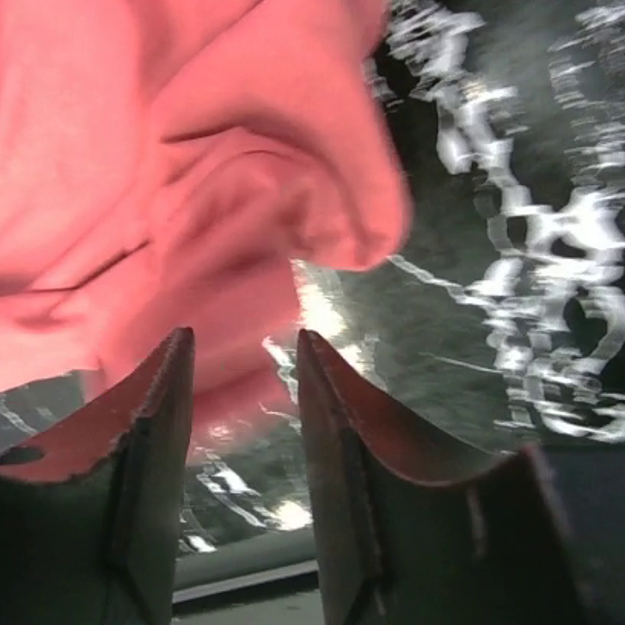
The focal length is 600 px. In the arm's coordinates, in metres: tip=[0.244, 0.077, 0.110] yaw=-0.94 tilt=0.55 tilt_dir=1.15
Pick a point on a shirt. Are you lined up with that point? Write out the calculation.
Shirt: at (261, 184)
Spot straight below the gripper: (308, 237)
Gap right in the picture ≈ -0.017 m
Gap up in the picture ≈ 0.020 m
Picture right, in the arm's axes = (cos(yaw), sin(yaw)) = (cos(-0.94), sin(-0.94)) = (0.590, -0.808)
Picture up, in the arm's axes = (-sin(yaw), cos(yaw)) = (0.808, 0.590)
Move = gap right · picture right + gap up · picture up = -0.017 · (0.590, -0.808) + 0.020 · (0.808, 0.590) = (0.006, 0.026) m
Goal = tip + move = (0.244, 0.077) + (0.006, 0.026) = (0.250, 0.103) m
Distance to move = √(0.006² + 0.026²) = 0.027 m
Lined up (within 0.02 m)? 0.027 ≥ 0.02, so no
